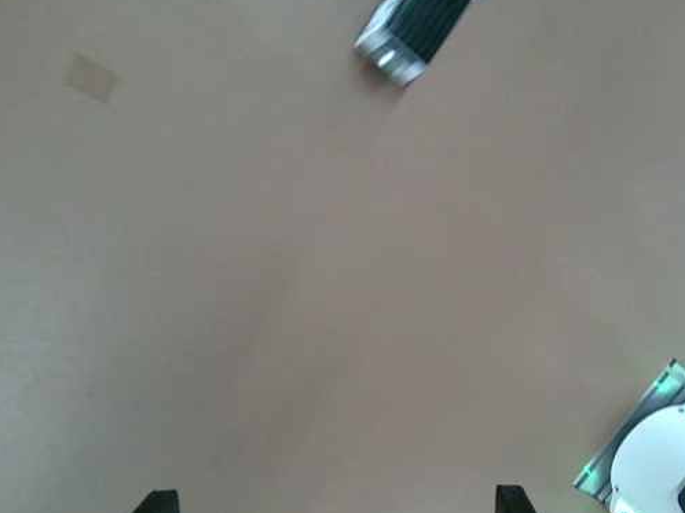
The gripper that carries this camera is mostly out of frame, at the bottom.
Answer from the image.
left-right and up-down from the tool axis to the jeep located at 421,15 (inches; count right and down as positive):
+1.7, -9.6
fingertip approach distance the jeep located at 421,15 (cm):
24.1
